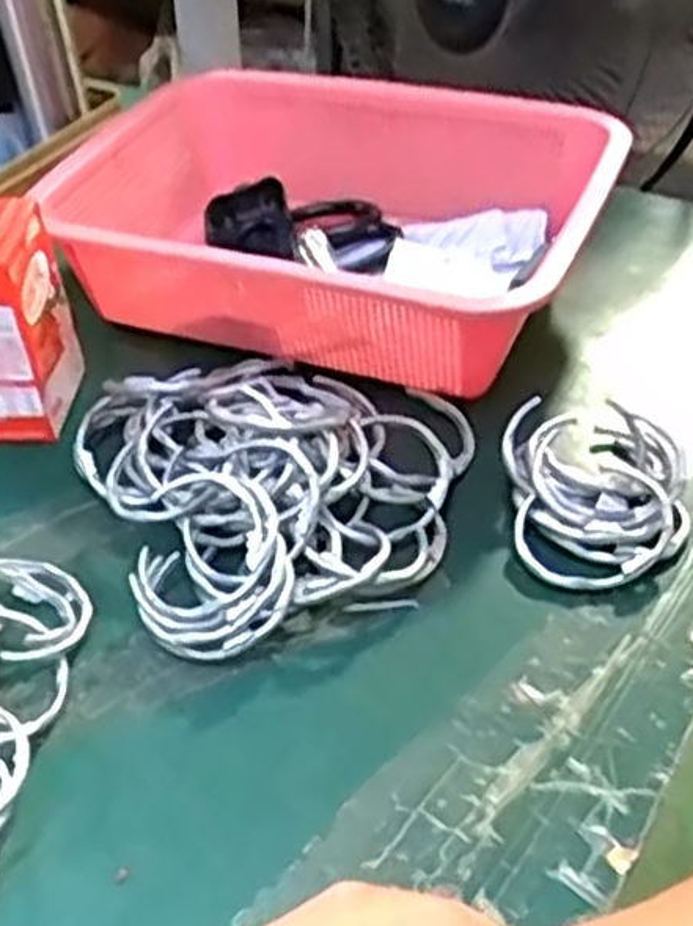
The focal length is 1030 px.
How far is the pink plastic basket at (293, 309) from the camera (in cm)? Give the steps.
Edge pixels: (35, 185), (570, 268)
Physical size ≈ 31.6 cm
Size in pixels = √((570 − 35)² + (268 − 185)²) = 541 px
Depth = focal length × physical size / size in pixels = 1030 × 31.6 / 541 = 60.2 cm
